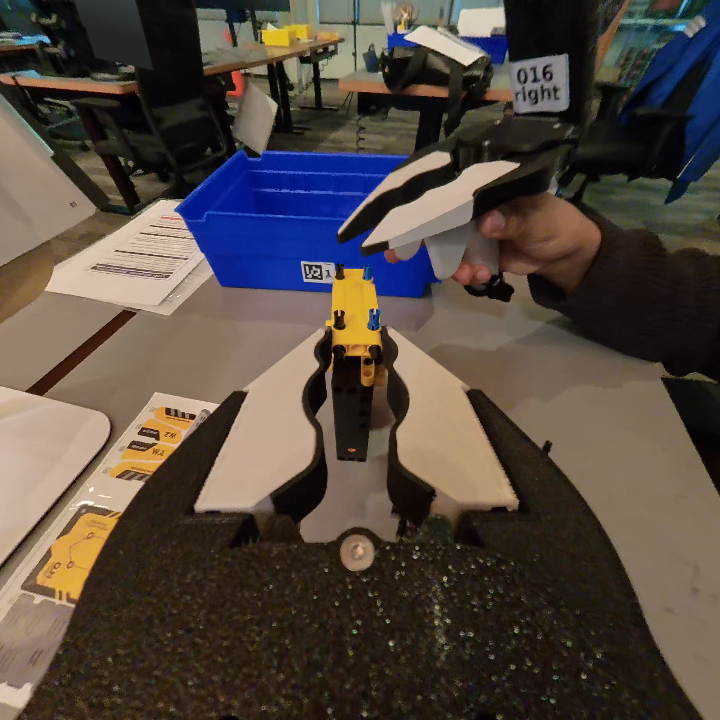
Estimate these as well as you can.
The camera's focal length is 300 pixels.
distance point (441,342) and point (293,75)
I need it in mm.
5913
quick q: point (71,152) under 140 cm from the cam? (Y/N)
N.
